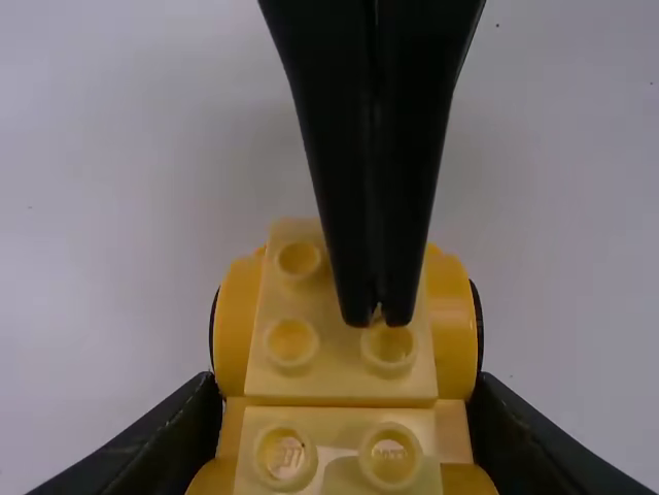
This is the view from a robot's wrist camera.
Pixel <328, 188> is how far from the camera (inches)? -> 2.1
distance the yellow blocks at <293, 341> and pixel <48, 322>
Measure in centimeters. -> 9.7
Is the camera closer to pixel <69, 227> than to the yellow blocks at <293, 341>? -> nope
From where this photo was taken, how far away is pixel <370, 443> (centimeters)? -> 6.1
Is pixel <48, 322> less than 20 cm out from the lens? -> yep
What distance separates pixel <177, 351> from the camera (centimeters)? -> 11.5
